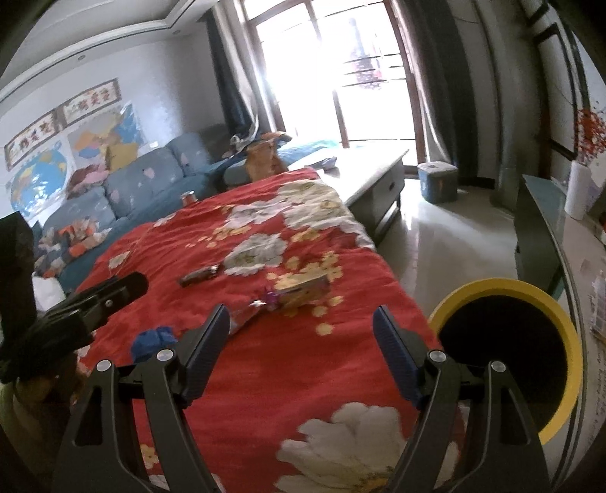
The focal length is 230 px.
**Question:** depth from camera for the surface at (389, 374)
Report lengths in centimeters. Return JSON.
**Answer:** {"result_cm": 16.1}

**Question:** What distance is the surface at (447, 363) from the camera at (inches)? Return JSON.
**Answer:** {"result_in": 2.6}

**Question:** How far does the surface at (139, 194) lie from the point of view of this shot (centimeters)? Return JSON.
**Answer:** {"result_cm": 204.7}

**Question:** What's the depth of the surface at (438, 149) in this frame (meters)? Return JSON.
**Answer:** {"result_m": 1.502}

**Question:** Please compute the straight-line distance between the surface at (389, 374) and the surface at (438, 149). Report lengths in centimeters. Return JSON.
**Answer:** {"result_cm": 190.9}

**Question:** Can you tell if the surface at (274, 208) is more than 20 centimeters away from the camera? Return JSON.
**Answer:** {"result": true}

